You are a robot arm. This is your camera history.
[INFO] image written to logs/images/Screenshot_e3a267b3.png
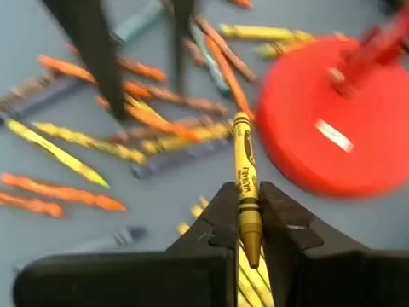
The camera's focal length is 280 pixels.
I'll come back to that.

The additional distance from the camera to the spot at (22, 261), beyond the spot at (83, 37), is 0.097 metres.
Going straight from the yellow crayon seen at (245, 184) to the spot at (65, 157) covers 0.172 metres.
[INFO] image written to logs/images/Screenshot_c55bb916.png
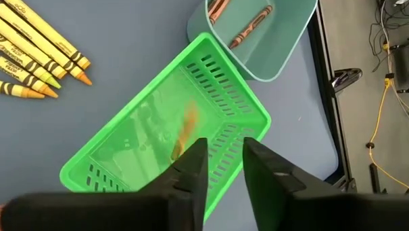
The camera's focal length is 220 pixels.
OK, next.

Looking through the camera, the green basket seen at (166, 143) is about 0.225 metres away.
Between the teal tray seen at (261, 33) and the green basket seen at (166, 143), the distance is 0.185 metres.
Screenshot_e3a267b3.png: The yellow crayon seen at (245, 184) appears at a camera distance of 0.103 metres.
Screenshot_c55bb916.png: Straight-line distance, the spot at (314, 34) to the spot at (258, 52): 0.129 metres.
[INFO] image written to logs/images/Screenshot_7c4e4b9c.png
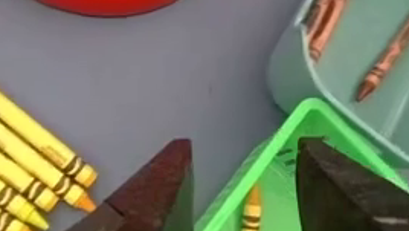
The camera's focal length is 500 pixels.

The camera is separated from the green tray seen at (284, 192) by 0.261 metres.
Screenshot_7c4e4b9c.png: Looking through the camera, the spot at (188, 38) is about 0.260 metres away.
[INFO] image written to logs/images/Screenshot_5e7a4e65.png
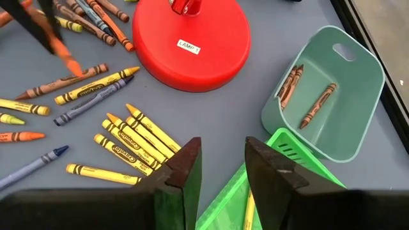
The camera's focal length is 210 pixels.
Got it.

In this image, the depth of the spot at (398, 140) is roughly 0.314 metres.
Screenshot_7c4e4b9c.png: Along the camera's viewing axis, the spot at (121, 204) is 0.076 metres out.
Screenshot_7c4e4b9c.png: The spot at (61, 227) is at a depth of 0.223 metres.
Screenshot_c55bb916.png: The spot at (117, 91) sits 0.202 metres from the camera.
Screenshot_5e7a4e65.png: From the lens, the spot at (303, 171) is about 0.068 metres away.
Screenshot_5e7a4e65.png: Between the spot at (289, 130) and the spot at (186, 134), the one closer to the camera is the spot at (289, 130).
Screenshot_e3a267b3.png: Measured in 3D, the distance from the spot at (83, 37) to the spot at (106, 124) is 0.133 metres.
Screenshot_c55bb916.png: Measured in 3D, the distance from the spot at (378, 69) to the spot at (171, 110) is 2.817 metres.
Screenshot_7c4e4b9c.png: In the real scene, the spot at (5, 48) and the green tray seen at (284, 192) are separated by 0.155 metres, point to point.
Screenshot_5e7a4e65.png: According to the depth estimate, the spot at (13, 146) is 0.198 metres from the camera.
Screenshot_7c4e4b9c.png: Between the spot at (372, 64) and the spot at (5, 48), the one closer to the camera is the spot at (5, 48).
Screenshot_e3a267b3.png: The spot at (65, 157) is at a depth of 0.223 metres.
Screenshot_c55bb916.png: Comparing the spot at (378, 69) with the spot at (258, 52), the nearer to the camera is the spot at (258, 52).
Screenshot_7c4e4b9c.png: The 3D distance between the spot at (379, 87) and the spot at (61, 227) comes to 0.191 metres.
